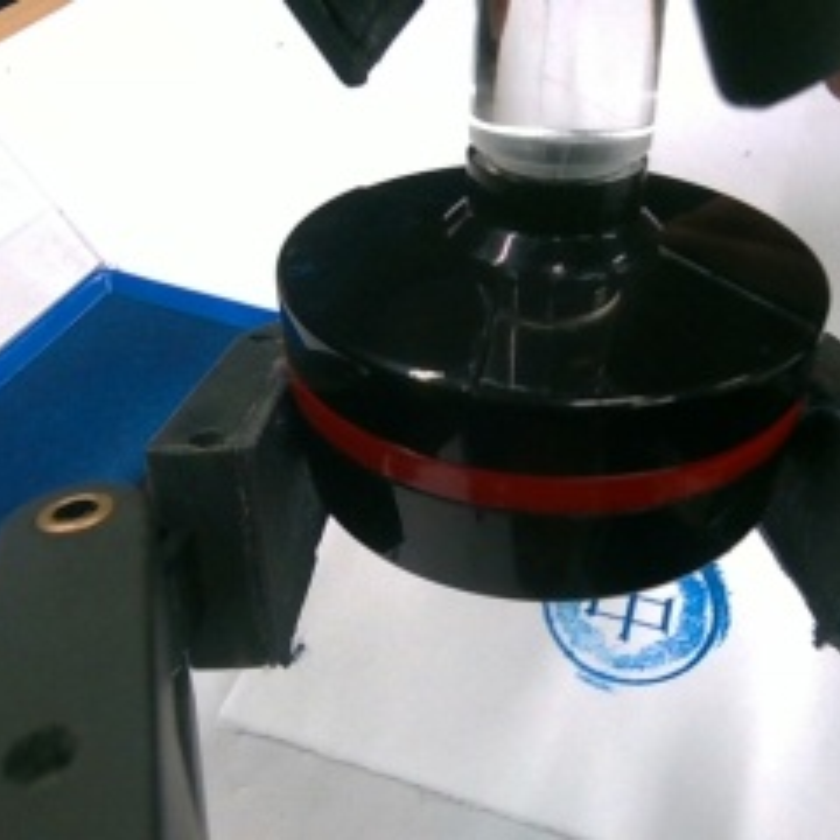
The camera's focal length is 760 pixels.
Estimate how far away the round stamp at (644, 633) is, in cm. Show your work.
Physical size: about 3.8 cm
Endpoints: (563, 652), (727, 614)
Apparent size = sqrt((727 - 563)^2 + (652 - 614)^2) = 168 px
Depth = focal length * physical size / apparent size = 760 * 3.8 / 168 = 17.2 cm
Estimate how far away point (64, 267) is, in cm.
27.5
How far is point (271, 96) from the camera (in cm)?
36.3
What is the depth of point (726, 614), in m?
0.171
